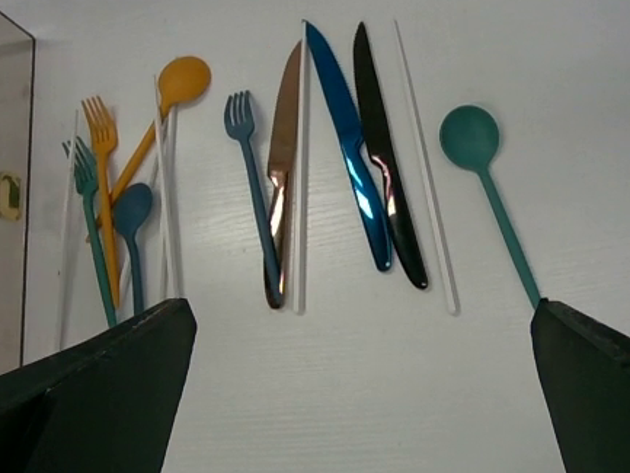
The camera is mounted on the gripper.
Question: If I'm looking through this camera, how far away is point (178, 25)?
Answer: About 49.9 cm

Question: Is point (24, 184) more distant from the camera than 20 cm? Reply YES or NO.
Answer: YES

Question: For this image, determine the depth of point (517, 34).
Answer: About 41.9 cm

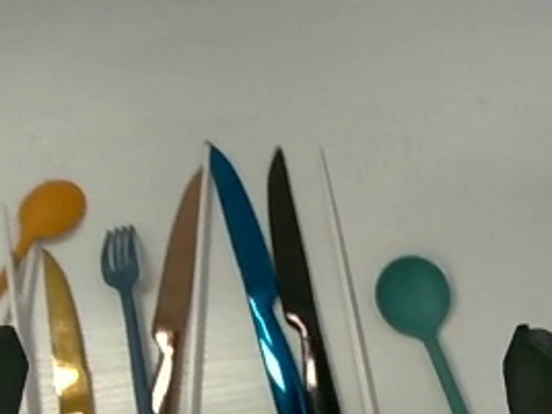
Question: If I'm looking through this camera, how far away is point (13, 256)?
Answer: About 51.9 cm

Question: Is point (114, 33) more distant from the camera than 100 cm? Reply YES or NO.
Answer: NO

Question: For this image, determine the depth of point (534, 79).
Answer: About 51.8 cm

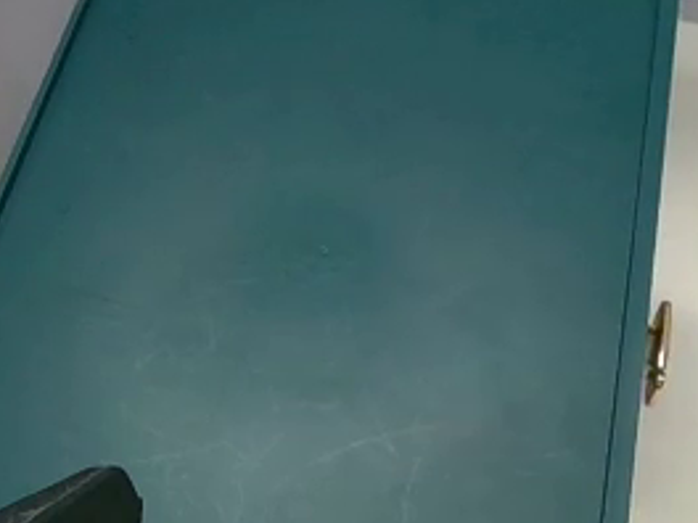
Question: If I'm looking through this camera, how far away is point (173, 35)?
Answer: About 41.0 cm

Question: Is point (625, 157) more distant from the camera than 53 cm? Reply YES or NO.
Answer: NO

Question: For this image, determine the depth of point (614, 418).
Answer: About 32.2 cm

